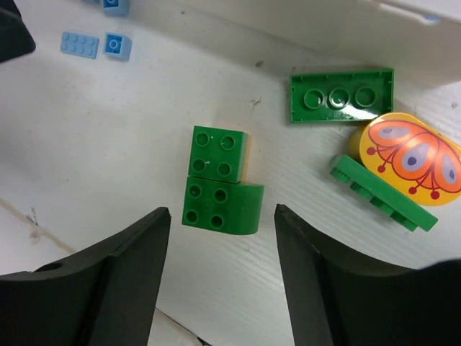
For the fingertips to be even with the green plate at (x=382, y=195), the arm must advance 0.5 in.
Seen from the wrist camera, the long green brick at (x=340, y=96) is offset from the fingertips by 3.0 in to the right.
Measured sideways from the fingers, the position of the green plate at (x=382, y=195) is 3.6 in to the right.
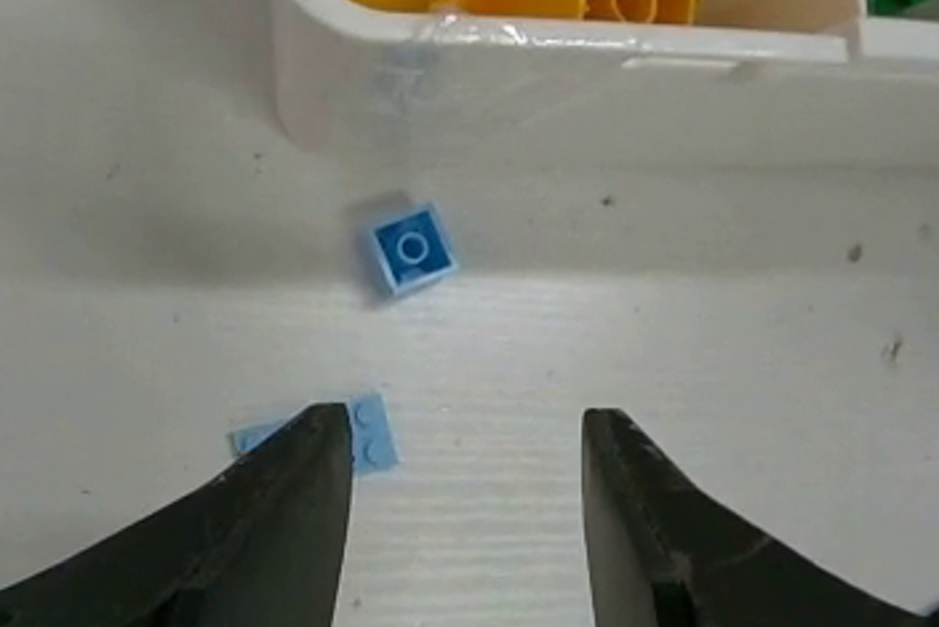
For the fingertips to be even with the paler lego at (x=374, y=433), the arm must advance 1.4 in.
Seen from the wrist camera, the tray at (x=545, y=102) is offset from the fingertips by 0.4 in to the right.
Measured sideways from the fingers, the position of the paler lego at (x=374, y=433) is 1.0 in to the left.
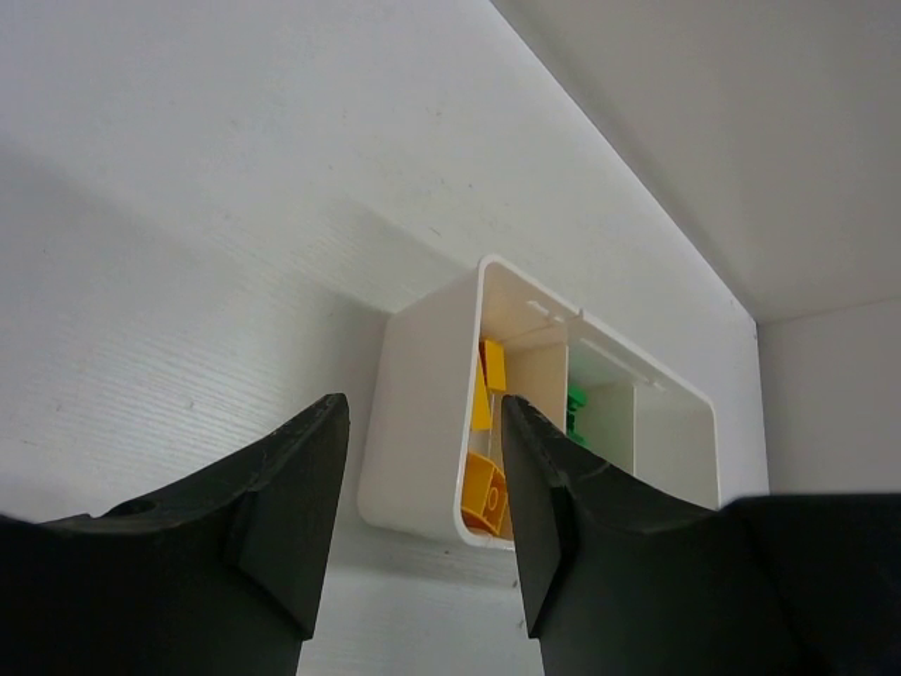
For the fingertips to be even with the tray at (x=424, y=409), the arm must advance 2.6 in.
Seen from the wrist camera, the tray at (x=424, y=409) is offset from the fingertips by 0.3 in to the left.
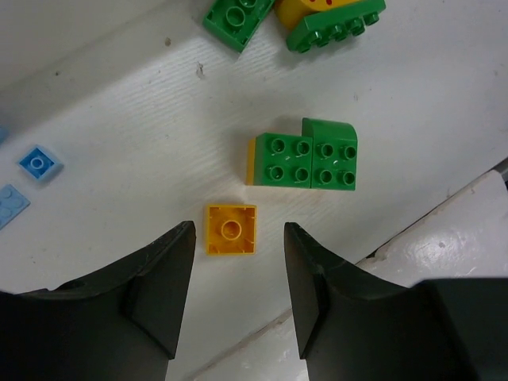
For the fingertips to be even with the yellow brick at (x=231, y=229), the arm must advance 1.0 in.
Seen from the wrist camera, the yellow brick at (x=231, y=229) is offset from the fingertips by 0.4 in to the left.
